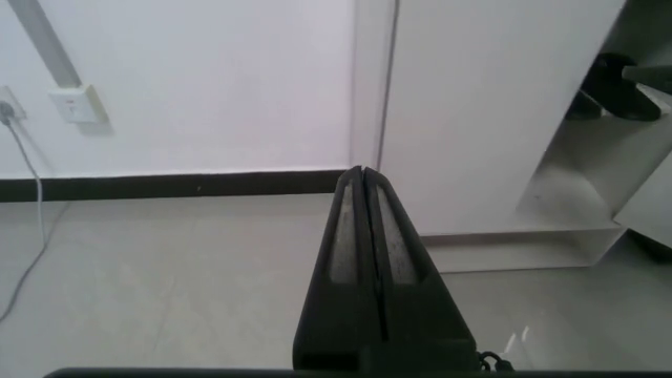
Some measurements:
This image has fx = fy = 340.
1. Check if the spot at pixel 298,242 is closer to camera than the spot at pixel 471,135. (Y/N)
N.
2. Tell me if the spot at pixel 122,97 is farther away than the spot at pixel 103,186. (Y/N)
N.
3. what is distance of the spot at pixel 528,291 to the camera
About 29.9 inches from the camera.
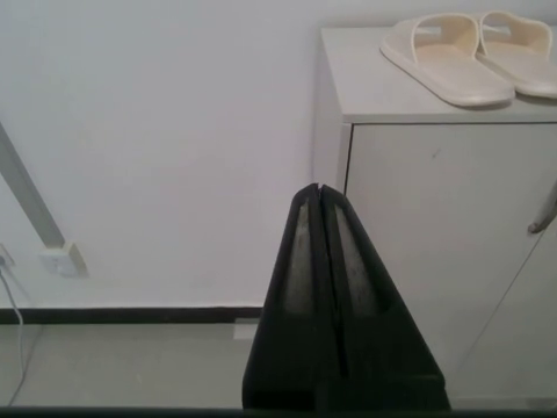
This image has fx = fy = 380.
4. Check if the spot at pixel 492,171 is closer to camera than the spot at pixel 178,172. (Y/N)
Y.
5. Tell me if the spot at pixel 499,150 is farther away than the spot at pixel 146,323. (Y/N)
N.
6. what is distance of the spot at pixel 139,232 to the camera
About 34.9 inches from the camera.
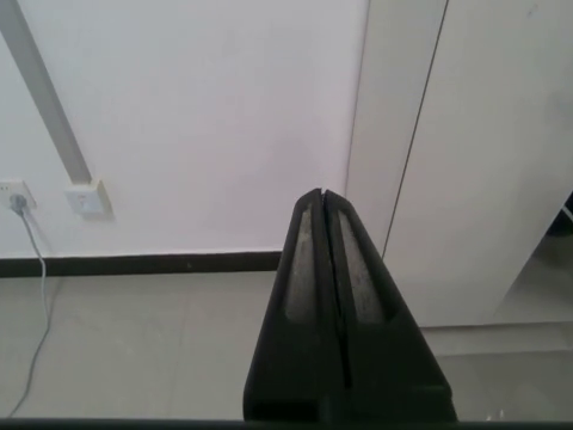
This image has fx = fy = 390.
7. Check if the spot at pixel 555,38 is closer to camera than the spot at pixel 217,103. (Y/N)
Y.
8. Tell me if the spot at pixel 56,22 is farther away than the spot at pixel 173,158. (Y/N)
N.
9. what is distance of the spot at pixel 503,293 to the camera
About 29.9 inches from the camera.
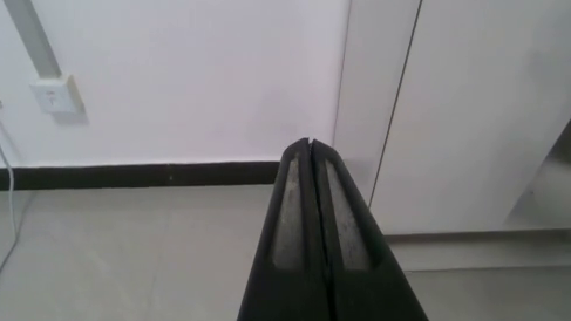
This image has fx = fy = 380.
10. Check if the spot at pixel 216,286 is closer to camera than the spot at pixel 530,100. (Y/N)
N.
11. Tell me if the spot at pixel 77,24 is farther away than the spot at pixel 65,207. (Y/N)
N.
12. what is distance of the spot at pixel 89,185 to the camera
About 36.9 inches from the camera.
